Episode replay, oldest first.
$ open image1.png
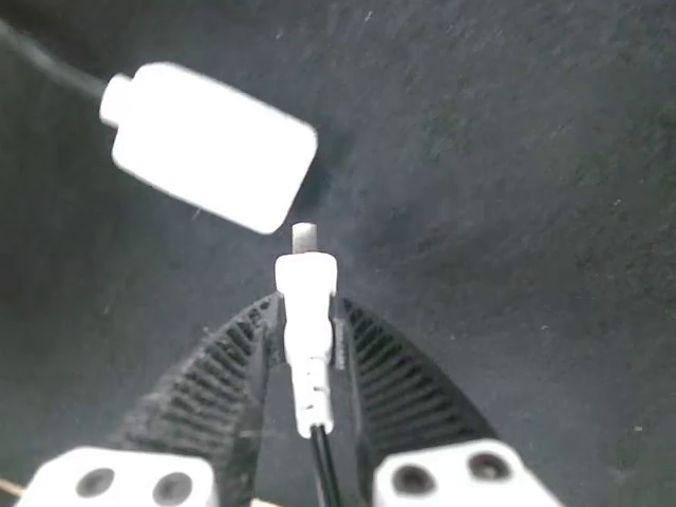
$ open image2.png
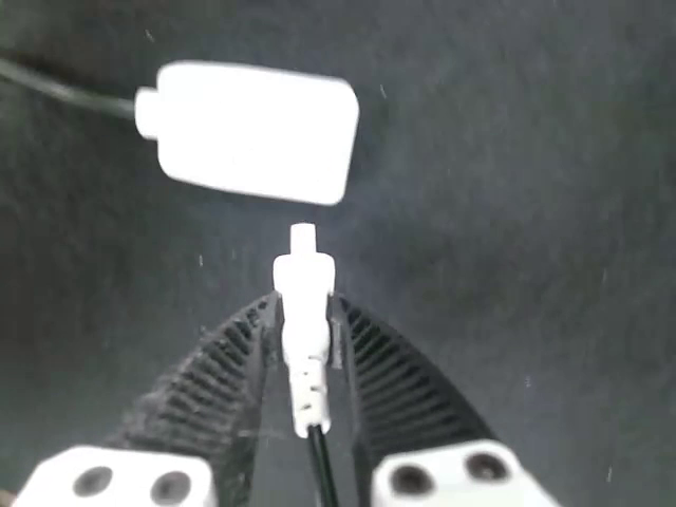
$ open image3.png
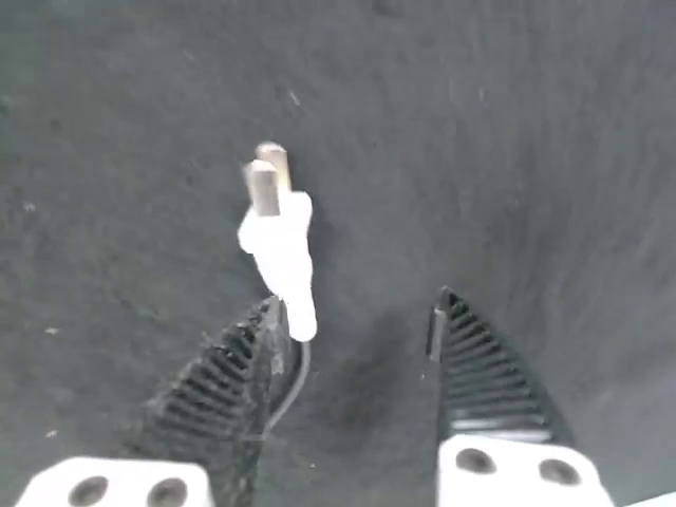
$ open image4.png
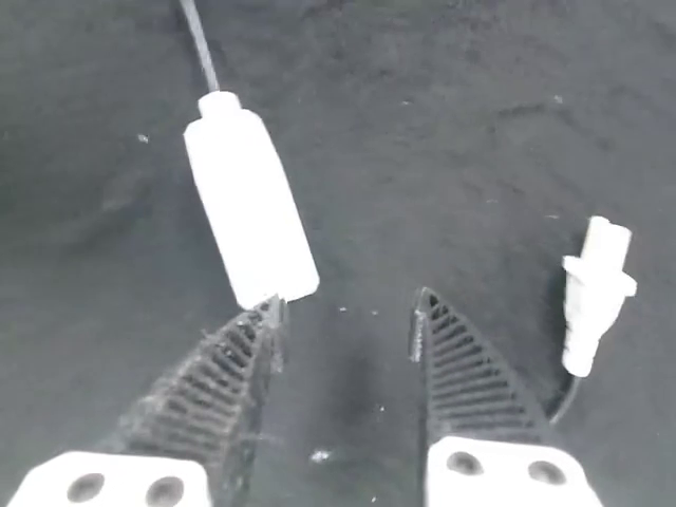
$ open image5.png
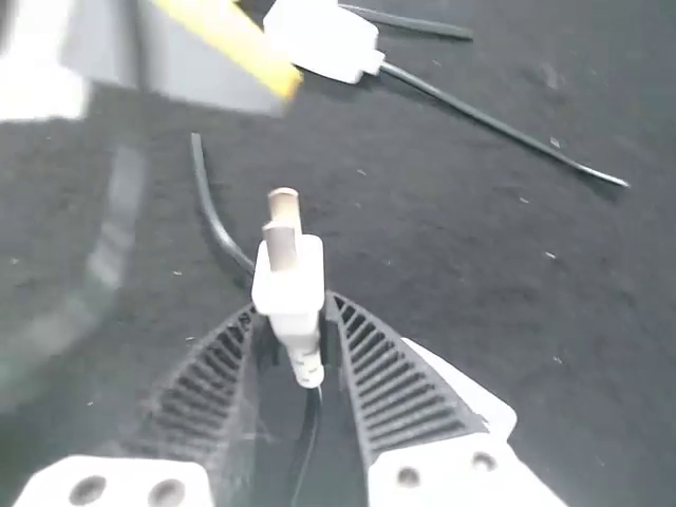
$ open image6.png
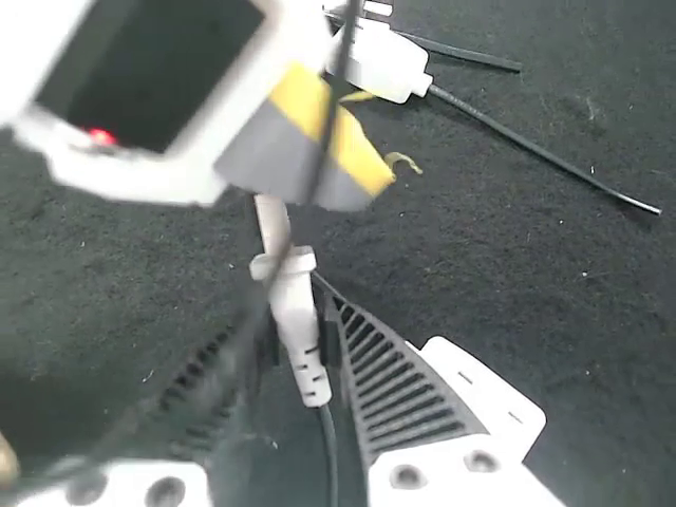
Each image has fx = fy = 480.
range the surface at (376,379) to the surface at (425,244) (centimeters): 13
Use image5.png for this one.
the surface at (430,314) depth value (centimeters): 20
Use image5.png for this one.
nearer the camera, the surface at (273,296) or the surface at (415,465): surface at (415,465)
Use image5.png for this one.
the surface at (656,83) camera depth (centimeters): 27
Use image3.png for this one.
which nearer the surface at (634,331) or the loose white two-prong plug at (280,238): loose white two-prong plug at (280,238)
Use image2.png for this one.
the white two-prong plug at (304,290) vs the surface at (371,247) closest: white two-prong plug at (304,290)
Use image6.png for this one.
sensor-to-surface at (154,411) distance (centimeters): 9
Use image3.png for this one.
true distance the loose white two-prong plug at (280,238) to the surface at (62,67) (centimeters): 6
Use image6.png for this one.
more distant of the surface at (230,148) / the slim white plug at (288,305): slim white plug at (288,305)
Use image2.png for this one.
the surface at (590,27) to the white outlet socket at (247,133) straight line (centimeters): 10
